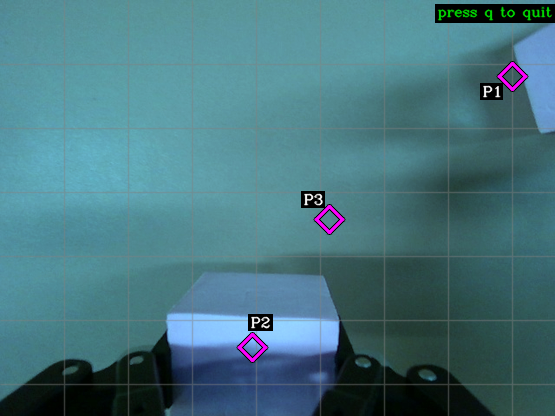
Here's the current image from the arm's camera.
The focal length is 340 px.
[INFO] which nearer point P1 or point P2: Point P2
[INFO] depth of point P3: 24.1 cm
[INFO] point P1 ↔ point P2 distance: 24.7 cm
